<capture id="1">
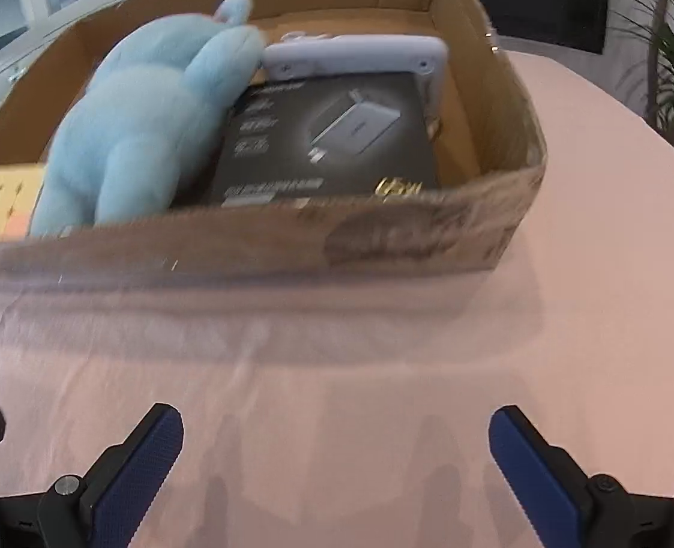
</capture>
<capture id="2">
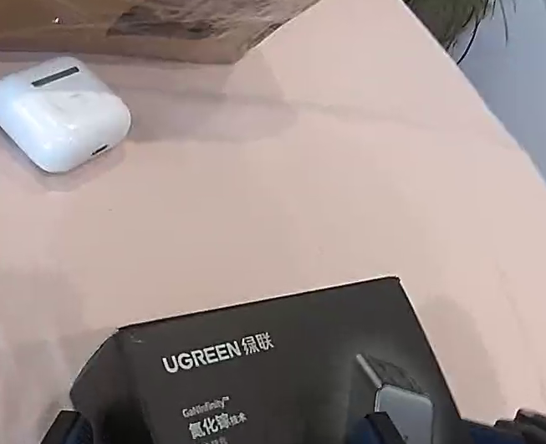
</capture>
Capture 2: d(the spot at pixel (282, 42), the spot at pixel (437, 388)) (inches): 10
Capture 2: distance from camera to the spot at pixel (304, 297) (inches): 5
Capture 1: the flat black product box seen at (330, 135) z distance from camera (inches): 7
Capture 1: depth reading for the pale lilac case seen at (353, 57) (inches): 7
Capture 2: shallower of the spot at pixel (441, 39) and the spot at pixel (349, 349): spot at pixel (349, 349)
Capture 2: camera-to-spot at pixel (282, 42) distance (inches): 13
